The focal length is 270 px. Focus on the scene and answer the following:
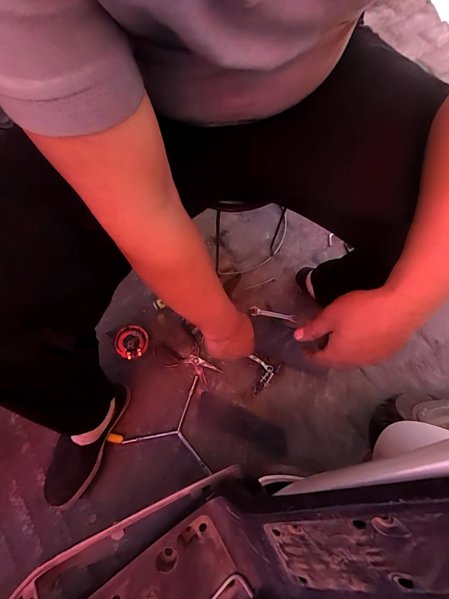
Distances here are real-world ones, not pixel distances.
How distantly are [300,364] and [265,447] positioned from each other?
222mm

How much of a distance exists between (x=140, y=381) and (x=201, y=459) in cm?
24.2

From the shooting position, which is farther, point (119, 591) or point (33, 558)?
point (33, 558)

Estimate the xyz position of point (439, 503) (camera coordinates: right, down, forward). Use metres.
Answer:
(0.140, 0.132, 0.178)

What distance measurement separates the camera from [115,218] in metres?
0.23

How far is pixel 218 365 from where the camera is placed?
2.416 ft

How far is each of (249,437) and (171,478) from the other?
0.21m

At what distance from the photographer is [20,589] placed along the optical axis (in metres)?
0.37

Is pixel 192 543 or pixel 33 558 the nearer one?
pixel 192 543

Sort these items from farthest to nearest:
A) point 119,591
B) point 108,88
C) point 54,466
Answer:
point 54,466, point 119,591, point 108,88

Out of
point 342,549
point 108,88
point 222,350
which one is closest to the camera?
point 108,88

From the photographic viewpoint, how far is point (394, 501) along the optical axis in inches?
7.74

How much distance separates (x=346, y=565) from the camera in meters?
0.24

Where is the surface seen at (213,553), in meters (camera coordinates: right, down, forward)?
(-0.013, 0.313, 0.339)

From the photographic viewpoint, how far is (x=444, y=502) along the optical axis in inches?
6.95

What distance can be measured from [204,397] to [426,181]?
24.83 inches

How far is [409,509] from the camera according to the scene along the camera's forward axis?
0.19 m

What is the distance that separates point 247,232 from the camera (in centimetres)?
86.0

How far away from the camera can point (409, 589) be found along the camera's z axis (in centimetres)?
21.2

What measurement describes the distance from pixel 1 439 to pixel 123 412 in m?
0.30

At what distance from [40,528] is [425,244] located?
906 millimetres

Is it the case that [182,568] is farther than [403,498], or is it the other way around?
[182,568]

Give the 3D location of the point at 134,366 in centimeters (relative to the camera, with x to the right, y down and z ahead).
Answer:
(-24.0, 17.7, 73.1)
